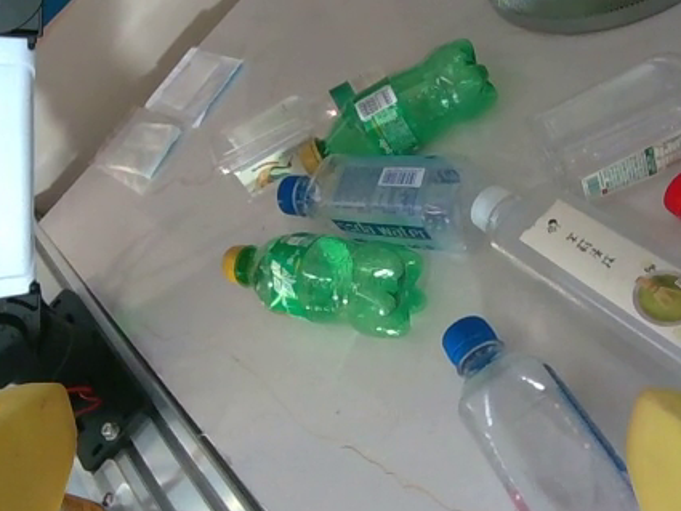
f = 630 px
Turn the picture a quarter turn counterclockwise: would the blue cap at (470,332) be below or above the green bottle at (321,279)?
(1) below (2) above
(2) above
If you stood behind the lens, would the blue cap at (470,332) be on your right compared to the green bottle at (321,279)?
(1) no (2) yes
(2) yes
